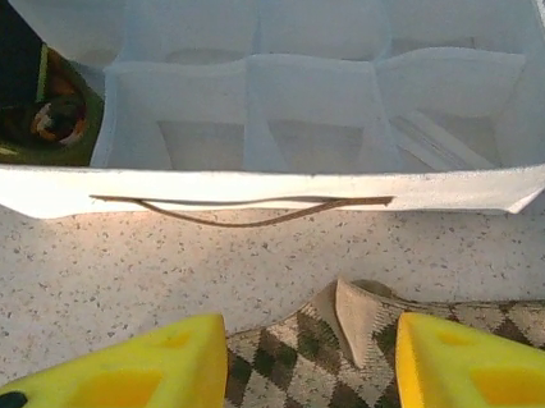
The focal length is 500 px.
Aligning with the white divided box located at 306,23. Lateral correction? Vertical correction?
Just 0.001 m to the left and 0.001 m up.

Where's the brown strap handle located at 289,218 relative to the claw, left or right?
Left!

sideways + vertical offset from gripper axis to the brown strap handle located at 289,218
The sideways and vertical offset from the gripper's axis to the brown strap handle located at 289,218 is 0.012 m to the left and 0.111 m down.

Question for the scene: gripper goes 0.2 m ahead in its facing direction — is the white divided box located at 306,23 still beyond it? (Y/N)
Y

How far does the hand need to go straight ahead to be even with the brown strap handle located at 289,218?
Looks like 0.208 m.

